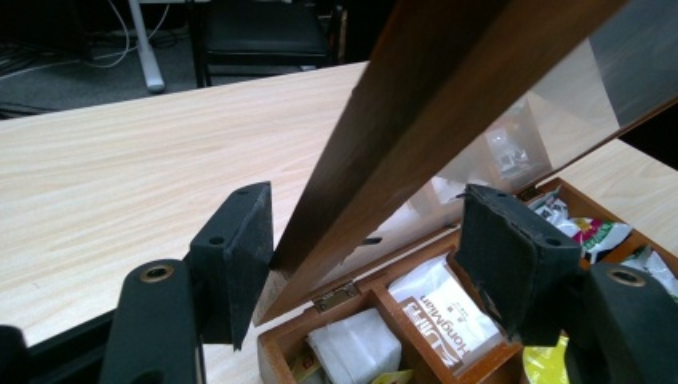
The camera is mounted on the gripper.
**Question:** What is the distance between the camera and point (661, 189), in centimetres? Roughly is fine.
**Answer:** Depth: 38 cm.

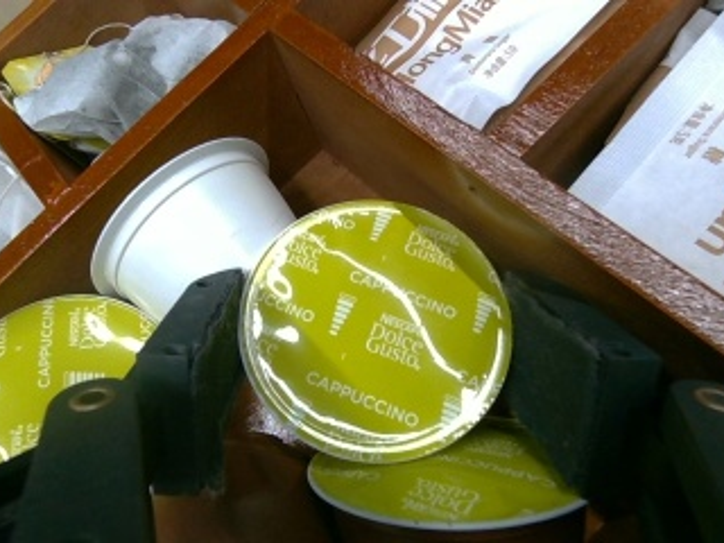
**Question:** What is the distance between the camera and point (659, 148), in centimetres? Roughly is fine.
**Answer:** Depth: 9 cm.

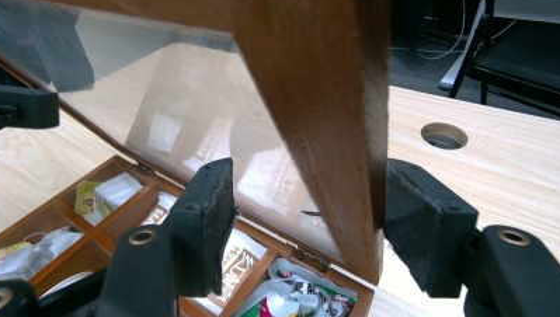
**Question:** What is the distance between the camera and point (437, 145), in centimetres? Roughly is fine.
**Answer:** Depth: 35 cm.

